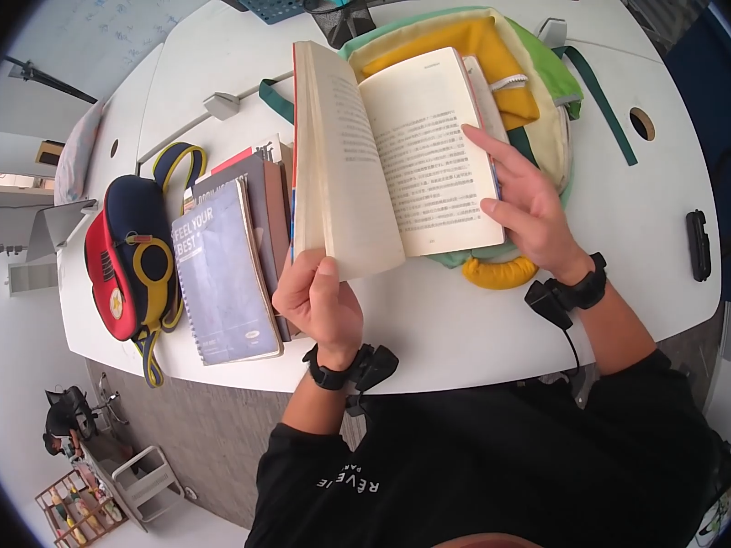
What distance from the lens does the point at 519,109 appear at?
0.772 ft

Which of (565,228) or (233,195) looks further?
(233,195)

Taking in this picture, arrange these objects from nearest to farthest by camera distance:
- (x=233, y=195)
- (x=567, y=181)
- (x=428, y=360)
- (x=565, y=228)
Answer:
(x=565, y=228)
(x=567, y=181)
(x=233, y=195)
(x=428, y=360)

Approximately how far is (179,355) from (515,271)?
0.61m

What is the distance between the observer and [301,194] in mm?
203

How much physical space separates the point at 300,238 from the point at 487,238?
0.552 ft

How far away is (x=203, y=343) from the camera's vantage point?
313 millimetres

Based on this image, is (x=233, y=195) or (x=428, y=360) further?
(x=428, y=360)

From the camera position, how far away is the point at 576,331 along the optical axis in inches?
10.87

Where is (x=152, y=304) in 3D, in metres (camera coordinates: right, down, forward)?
(-0.383, 0.054, 0.392)

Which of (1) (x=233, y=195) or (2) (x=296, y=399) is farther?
(2) (x=296, y=399)

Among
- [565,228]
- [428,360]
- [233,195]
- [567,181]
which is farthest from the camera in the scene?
[428,360]

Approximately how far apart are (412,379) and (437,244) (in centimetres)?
17.4

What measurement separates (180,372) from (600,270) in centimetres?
71.8

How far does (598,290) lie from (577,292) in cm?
2.5

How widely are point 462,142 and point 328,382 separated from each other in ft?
0.90

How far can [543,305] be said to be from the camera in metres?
0.25

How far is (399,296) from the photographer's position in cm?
33.9

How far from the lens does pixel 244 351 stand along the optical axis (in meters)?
0.29

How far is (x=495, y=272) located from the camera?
0.905ft

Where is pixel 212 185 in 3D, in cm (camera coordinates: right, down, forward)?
(-19.6, -11.2, 30.7)

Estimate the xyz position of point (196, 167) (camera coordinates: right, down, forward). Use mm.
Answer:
(-312, -194, 420)

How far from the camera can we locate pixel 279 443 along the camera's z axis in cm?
32.3
